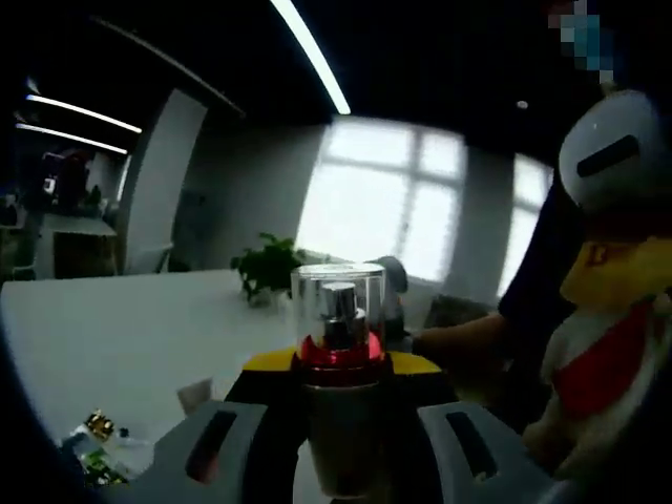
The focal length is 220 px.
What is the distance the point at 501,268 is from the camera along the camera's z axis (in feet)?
6.646

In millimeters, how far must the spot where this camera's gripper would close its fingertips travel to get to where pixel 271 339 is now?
703

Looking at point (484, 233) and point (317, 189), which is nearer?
point (484, 233)

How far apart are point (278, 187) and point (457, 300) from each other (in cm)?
249.3

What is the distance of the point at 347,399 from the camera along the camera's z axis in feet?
0.260

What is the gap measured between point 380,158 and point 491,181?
135.5cm

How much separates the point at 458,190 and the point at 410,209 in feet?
2.008

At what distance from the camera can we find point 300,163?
2.643m

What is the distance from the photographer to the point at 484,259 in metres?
2.085

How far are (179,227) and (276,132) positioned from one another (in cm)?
222.6

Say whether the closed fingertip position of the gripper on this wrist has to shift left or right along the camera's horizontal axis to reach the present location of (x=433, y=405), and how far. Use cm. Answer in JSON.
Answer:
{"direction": "right", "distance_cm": 3.2}

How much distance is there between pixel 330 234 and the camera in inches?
100.24

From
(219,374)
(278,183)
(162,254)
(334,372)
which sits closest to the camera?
(334,372)

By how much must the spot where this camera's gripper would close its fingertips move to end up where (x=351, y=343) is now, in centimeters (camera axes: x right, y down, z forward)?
(0.6, -1.6, -4.6)

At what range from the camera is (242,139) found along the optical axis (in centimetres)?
285.4

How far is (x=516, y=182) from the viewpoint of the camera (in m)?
1.963

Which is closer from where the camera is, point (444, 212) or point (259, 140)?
point (444, 212)

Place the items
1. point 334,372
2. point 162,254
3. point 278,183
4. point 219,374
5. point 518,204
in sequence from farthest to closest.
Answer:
point 278,183, point 518,204, point 162,254, point 219,374, point 334,372

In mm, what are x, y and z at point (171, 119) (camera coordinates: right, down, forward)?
(-2117, -1645, 1803)

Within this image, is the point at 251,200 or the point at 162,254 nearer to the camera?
the point at 162,254

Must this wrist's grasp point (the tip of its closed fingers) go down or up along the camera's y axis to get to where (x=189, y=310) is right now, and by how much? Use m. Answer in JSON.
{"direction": "down", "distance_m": 0.183}

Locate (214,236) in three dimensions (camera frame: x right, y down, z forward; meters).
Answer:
(-1.838, -0.208, 2.872)

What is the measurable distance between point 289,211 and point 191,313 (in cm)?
208.7

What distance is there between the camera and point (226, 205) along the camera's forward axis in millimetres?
2846

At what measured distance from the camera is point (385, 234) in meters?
2.395

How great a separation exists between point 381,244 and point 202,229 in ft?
8.598

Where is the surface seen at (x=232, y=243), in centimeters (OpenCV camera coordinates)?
(-149.1, -11.0, 281.1)
